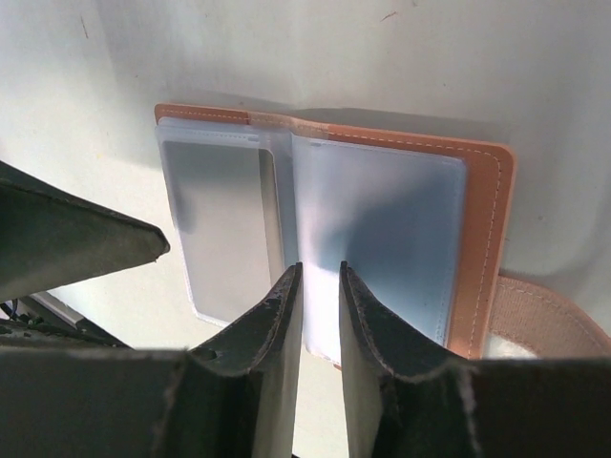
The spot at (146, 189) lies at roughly 23.6cm from the camera.
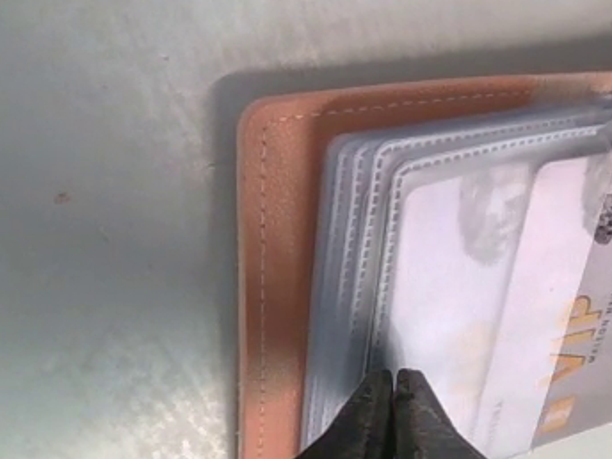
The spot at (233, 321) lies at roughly 14.3cm from the camera.
